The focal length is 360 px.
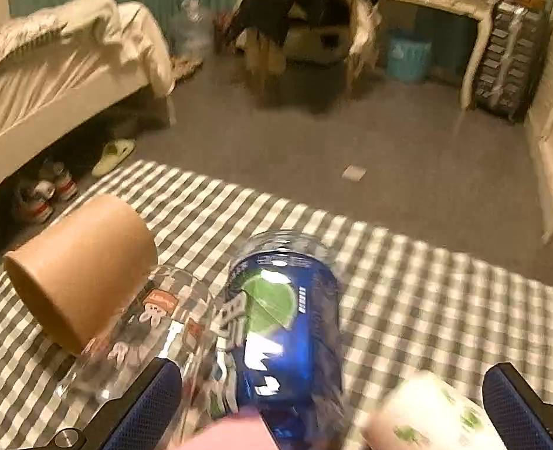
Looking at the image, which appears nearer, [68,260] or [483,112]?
[68,260]

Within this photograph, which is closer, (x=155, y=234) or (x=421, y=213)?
(x=155, y=234)

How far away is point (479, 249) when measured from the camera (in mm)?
985

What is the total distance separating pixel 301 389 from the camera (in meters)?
0.140

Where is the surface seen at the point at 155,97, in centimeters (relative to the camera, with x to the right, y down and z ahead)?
(-53.0, -54.6, 142.2)

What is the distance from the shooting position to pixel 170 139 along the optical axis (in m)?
1.498

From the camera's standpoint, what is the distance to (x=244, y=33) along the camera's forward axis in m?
1.725

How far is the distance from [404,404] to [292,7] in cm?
148.9

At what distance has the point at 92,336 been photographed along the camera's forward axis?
7.17 inches

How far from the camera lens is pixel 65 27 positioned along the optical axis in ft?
2.891

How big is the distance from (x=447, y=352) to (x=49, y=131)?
1.262m

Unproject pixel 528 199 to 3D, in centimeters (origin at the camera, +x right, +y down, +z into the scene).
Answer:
(98.1, -12.4, 117.3)

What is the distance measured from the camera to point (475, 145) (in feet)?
4.831

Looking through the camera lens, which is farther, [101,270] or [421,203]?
[421,203]

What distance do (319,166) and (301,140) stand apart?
20.6cm

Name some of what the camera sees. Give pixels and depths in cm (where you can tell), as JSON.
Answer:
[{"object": "glass", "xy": [146, 339]}, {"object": "brown cup", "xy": [81, 268], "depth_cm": 18.5}, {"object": "blue cup", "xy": [285, 327], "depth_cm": 16.0}]

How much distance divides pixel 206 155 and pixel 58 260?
4.092 ft

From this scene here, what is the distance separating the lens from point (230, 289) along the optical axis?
0.631 feet
